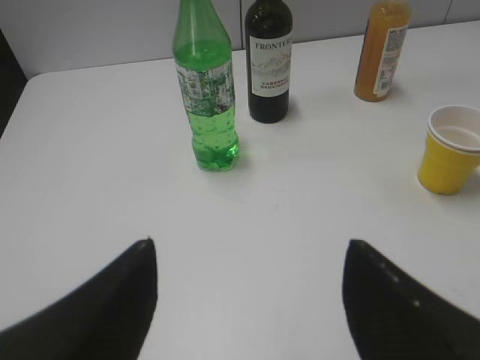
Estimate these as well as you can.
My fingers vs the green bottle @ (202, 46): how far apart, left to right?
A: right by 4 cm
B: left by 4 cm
B: left by 4 cm

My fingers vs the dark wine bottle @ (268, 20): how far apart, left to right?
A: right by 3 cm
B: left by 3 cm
A: right by 3 cm

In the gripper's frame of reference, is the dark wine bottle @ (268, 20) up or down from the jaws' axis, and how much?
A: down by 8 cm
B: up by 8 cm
B: up by 8 cm

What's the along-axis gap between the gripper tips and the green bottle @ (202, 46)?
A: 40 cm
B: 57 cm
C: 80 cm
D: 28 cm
D: 28 cm

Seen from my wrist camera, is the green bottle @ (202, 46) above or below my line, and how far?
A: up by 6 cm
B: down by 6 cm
A: up by 6 cm

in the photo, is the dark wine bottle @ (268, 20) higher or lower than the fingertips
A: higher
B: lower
A: higher

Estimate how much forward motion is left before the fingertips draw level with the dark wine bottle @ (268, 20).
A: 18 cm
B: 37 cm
B: 37 cm

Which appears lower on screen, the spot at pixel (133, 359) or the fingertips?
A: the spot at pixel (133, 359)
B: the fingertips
A: the spot at pixel (133, 359)

